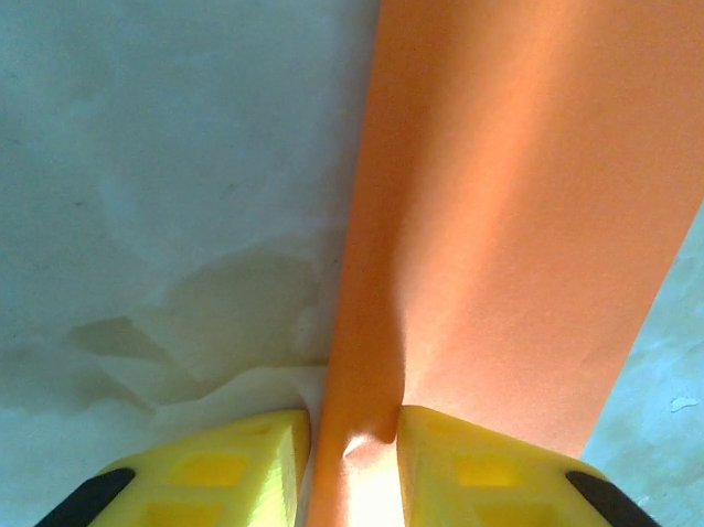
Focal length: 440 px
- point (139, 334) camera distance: 3 inches
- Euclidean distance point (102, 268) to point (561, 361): 4 inches
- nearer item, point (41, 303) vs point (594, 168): point (41, 303)
